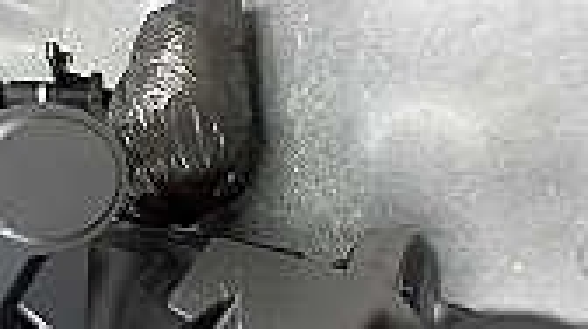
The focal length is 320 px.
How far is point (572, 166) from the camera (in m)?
0.304
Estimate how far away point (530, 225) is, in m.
0.326
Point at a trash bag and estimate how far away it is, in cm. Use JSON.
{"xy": [180, 117], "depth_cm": 41.4}
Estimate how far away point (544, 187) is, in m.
0.317
